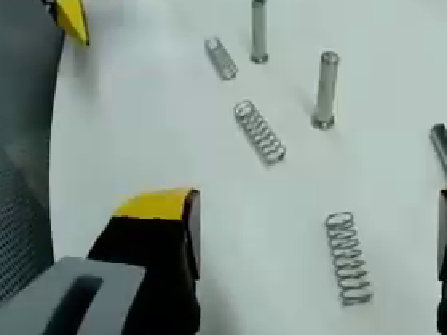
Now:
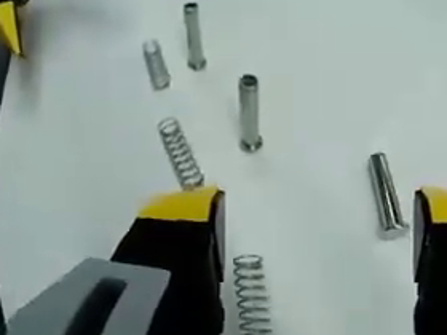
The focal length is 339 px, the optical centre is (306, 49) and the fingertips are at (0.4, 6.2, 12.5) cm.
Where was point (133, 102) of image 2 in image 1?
[200, 92]
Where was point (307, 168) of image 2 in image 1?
[376, 140]
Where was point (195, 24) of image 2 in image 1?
[261, 20]
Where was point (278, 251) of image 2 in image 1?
[362, 211]
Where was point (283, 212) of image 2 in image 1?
[361, 178]
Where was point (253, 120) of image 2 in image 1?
[329, 97]
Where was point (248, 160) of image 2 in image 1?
[322, 135]
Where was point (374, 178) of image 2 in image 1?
[439, 146]
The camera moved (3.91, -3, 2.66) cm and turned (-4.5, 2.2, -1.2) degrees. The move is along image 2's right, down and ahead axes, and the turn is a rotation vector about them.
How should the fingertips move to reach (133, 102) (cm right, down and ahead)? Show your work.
In image 1: (200, 92)
Lens distortion: too large to triangulate
Depth ~ 24.1 cm
Right of the camera ~ -13.7 cm
Down from the camera ~ 4.3 cm
Offset = (right, down, depth) - fingertips = (-13.7, 4.3, 24.1) - (0.4, 6.2, 12.5) = (-14.1, -1.9, 11.6) cm
Between the fingers? no
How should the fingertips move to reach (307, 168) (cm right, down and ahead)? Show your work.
In image 1: (376, 140)
Lens distortion: small
Corrected for the turn = (376, 140) rotated by (4.5, -2.2, 1.2) degrees = (360, 113)
Disparity in y = 113 - 168 = -55 px
Pixels from centre = 113 - 49 = 64 px
Depth = (focal length * move down - pixels from centre * move ahead) / disparity = (339 * (-3) - 64 * 2.66) / (-55) = (-1017 - 170.24) / (-55) = -1187.24 / (-55) = 21.6 cm
Right of the camera ~ 0.0 cm
Down from the camera ~ 7.9 cm
Offset = (right, down, depth) - fingertips = (0.0, 7.9, 21.6) - (0.4, 6.2, 12.5) = (-0.4, 1.7, 9.1) cm
Between the fingers? no
